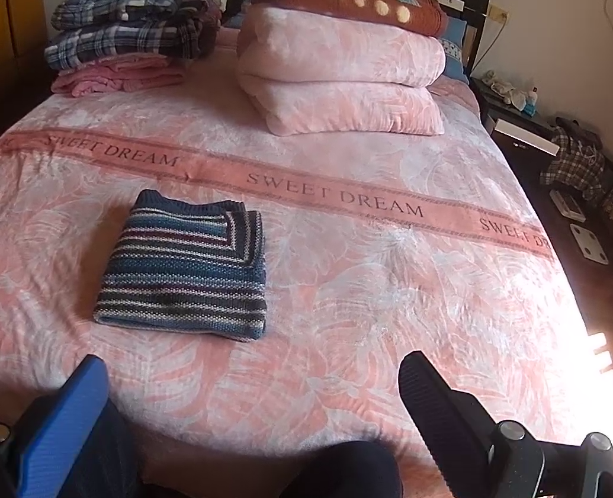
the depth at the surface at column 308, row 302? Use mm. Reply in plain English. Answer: From the viewpoint of this photo, the surface at column 308, row 302 is 604 millimetres away.
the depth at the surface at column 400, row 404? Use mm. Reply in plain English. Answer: From the viewpoint of this photo, the surface at column 400, row 404 is 494 millimetres away.
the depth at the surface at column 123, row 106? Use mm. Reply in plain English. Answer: From the viewpoint of this photo, the surface at column 123, row 106 is 970 millimetres away.
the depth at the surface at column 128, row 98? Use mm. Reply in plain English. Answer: From the viewpoint of this photo, the surface at column 128, row 98 is 1014 millimetres away.
